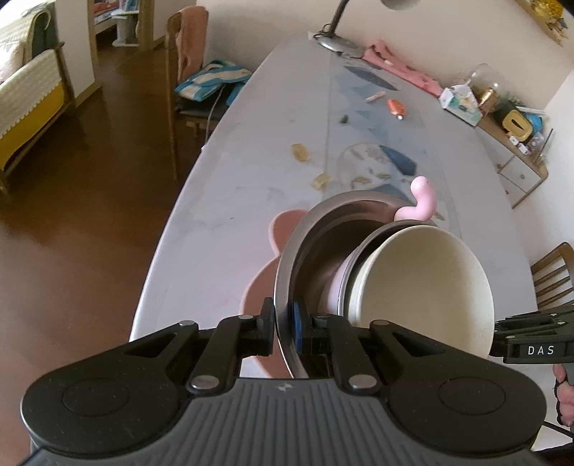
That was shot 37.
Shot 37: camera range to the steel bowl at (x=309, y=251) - 16.7 cm
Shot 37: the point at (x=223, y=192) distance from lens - 36.4 cm
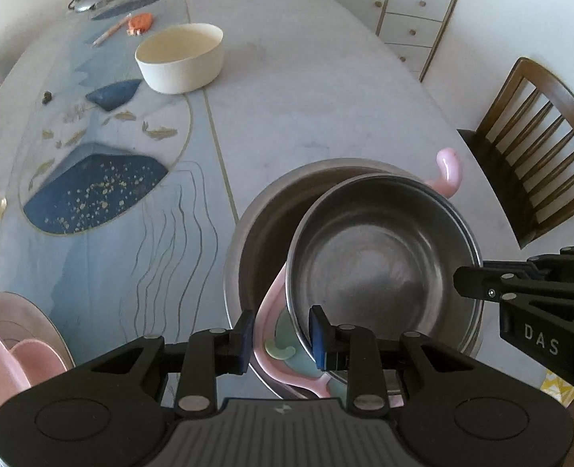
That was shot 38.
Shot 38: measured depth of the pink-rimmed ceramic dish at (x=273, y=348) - 14.3 cm
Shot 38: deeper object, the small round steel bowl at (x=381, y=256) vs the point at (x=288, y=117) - The point at (x=288, y=117)
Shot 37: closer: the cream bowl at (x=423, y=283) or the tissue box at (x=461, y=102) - The cream bowl
